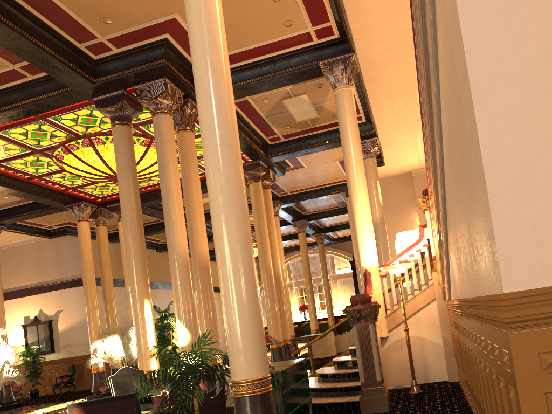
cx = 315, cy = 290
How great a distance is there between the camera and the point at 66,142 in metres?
10.4

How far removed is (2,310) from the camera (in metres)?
14.9

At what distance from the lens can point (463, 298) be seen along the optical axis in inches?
188

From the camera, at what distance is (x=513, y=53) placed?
2.40 m

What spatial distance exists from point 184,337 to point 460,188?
574cm

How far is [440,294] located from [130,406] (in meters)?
5.18

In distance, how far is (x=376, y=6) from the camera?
7746 mm

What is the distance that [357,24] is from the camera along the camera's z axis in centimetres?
814

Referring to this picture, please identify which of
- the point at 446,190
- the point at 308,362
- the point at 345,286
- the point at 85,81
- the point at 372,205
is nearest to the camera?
the point at 446,190

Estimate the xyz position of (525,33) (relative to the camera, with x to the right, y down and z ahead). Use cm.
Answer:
(107, -131, 239)

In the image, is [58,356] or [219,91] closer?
[219,91]

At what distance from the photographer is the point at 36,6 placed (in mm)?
6466

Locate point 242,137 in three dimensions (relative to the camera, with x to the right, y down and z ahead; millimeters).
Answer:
(-1714, -3639, 11123)

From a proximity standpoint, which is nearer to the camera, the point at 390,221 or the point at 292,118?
the point at 292,118

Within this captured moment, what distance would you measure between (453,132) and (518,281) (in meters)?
1.60

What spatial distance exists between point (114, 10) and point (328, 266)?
23.5m

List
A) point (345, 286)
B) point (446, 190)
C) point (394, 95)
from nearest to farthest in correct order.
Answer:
point (446, 190)
point (394, 95)
point (345, 286)

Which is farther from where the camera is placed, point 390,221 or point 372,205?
point 390,221

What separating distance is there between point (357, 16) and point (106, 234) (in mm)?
10612

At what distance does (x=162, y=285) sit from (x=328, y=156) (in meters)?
12.8

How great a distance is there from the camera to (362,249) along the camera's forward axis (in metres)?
8.17

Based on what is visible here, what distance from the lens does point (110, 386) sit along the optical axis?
21.3 ft

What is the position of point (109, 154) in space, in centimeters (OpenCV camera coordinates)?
(-472, -313, 1078)
